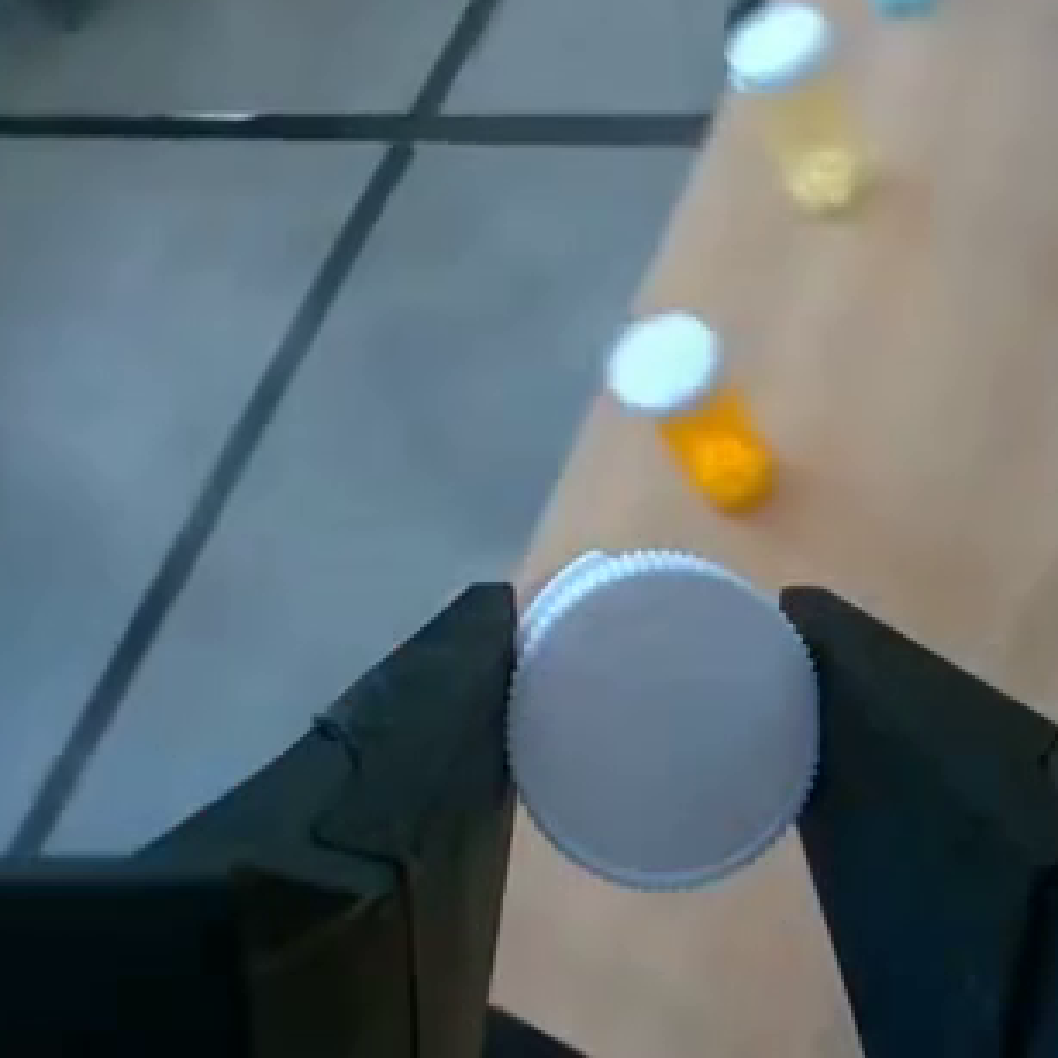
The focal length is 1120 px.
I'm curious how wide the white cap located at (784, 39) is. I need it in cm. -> 2.7
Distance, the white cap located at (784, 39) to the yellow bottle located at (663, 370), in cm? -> 10.4
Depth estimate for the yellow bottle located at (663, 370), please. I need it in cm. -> 25.7
